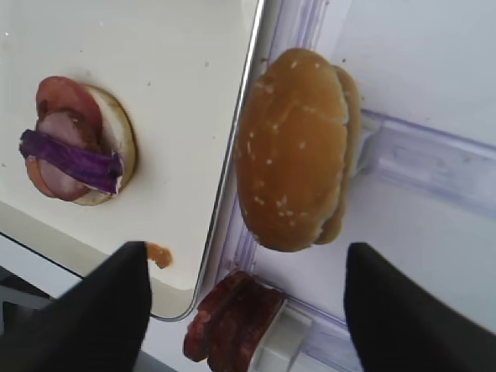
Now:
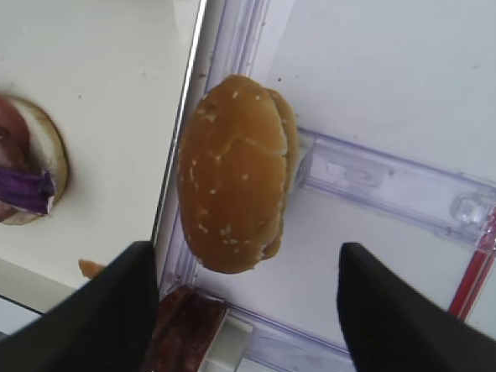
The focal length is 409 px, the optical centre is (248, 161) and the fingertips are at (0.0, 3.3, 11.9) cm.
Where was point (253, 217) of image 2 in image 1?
[310, 187]
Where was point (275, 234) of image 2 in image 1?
[334, 209]
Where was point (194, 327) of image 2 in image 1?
[250, 312]
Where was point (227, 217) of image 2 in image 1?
[283, 188]
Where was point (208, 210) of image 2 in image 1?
[264, 181]
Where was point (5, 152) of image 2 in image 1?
[80, 134]
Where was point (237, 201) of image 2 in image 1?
[293, 170]
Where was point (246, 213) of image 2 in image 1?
[303, 183]
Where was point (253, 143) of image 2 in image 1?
[311, 110]
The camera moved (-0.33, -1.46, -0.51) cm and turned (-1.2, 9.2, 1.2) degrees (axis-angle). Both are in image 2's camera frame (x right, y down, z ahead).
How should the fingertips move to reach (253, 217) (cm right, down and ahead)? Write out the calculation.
In image 1: (310, 187)
Lens distortion: small
Without the rotation = (310, 187) rotated by (1.2, -9.2, -1.2) degrees = (244, 178)
Disparity in y = 178 - 217 = -39 px
Pixels from centre = 178 - 161 = 17 px
Depth = (focal length * move down - pixels from centre * move ahead) / disparity = (409 * (-1.46) - 17 * (-0.51)) / (-39) = (-597.14 - (-8.67)) / (-39) = -588.47 / (-39) = 15.1 cm
Right of the camera = (x - centre x) * depth / focal length = (253 - 248) * 15.1 / 409 = 0.2 cm
Down from the camera = (y - centre y) * depth / focal length = (217 - 161) * 15.1 / 409 = 2.1 cm
Offset = (right, down, depth) - fingertips = (0.2, 2.1, 15.1) - (0.0, 3.3, 11.9) = (0.2, -1.2, 3.2) cm
Between the fingers? no
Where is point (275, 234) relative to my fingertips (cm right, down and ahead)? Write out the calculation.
In image 1: (334, 209)
Lens distortion: small
Without the rotation = (334, 209) rotated by (1.2, -9.2, -1.2) degrees = (268, 198)
Disparity in y = 198 - 234 = -36 px
Pixels from centre = 198 - 161 = 37 px
Depth = (focal length * move down - pixels from centre * move ahead) / disparity = (409 * (-1.46) - 37 * (-0.51)) / (-36) = (-597.14 - (-18.87)) / (-36) = -578.27 / (-36) = 16.1 cm
Right of the camera = (x - centre x) * depth / focal length = (275 - 248) * 16.1 / 409 = 1.1 cm
Down from the camera = (y - centre y) * depth / focal length = (234 - 161) * 16.1 / 409 = 2.9 cm
Offset = (right, down, depth) - fingertips = (1.1, 2.9, 16.1) - (0.0, 3.3, 11.9) = (1.1, -0.4, 4.2) cm
Between the fingers? no
